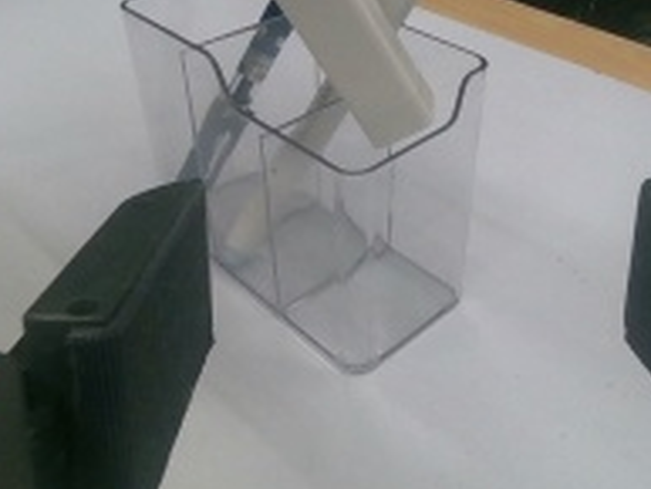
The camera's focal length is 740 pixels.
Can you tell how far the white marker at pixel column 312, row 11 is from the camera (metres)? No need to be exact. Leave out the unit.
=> 0.19
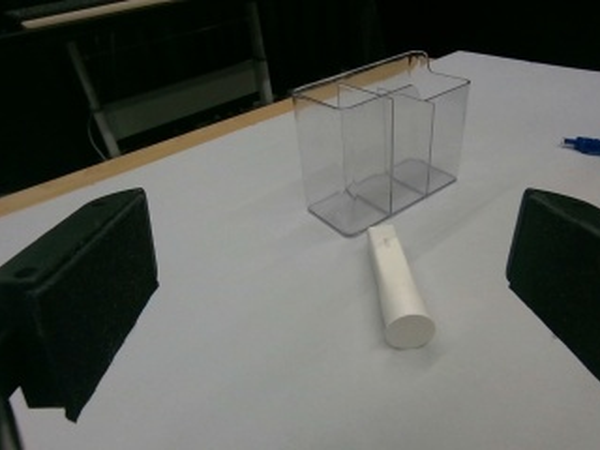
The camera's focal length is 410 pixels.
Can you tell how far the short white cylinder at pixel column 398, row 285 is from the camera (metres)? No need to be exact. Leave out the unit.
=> 0.23
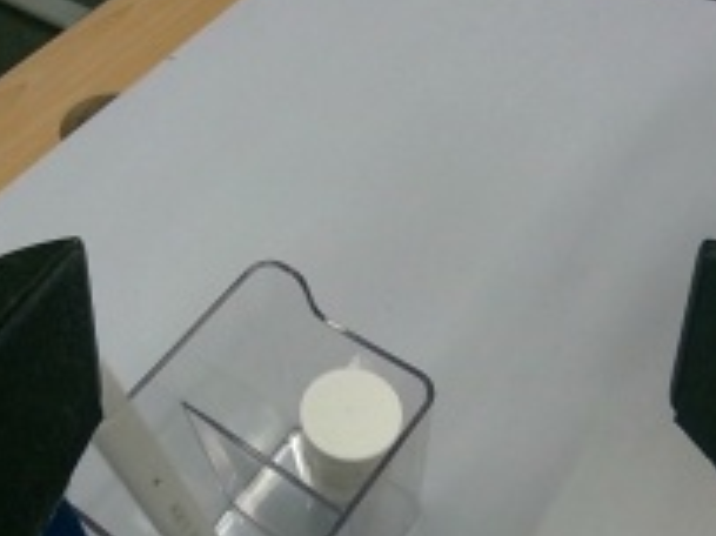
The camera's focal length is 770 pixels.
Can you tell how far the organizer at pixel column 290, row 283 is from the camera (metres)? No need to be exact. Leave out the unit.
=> 0.22
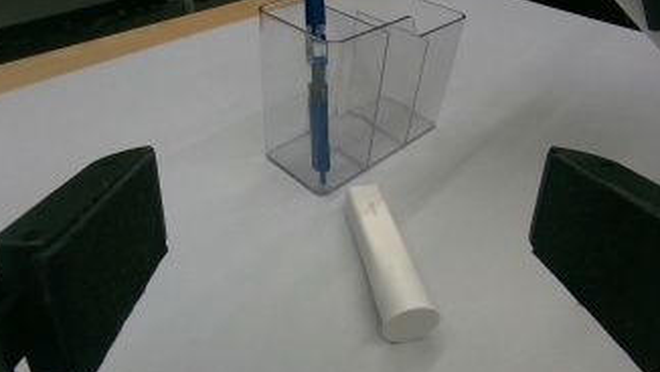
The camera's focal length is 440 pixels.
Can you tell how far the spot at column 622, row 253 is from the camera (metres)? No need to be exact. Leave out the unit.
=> 0.08
